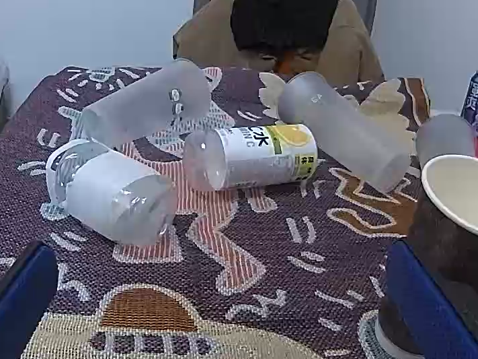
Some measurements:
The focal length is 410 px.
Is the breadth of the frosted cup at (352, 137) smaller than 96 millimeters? Yes.
